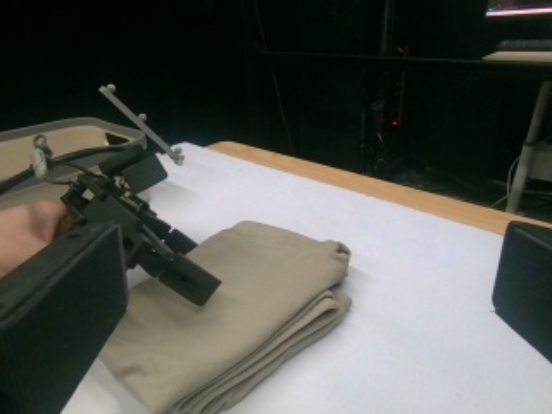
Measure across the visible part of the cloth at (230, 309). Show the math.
Actual span ≈ 19.3 cm
Opposite edges: (129, 388), (319, 242)
Span in pixels = sqrt((319 - 129)^2 + (388 - 242)^2) = 240 px
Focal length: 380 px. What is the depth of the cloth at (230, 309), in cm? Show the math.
Distance = focal length * actual span / span in pixels = 380 * 19.3 / 240 = 30.6 cm
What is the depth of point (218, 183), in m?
0.548
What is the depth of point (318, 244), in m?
0.347
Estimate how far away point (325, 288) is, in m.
0.285
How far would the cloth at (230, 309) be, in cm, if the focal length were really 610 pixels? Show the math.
Distance = focal length * actual span / span in pixels = 610 * 19.3 / 240 = 49.1 cm
